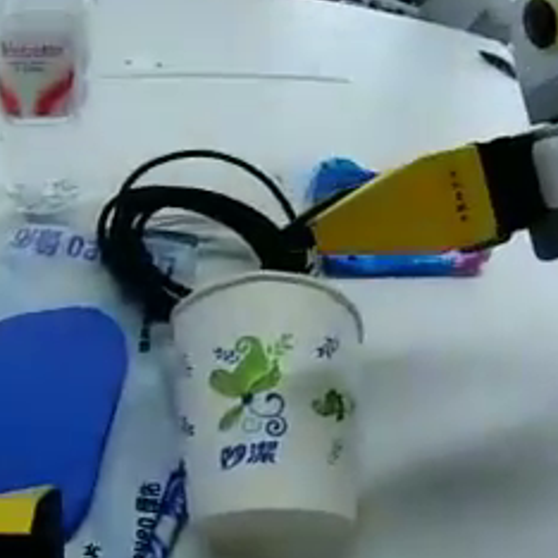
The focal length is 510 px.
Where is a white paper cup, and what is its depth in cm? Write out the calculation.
Position in the image: (268, 342)
Edge pixels: (180, 422), (354, 422)
Apparent size = 354 − 180 = 174 px
Real size ≈ 5.5 cm
Distance from the camera = focal length × real size / apparent size = 510 × 5.5 / 174 = 16.1 cm
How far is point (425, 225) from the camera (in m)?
0.144
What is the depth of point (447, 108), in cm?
61.8
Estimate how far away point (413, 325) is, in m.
0.277
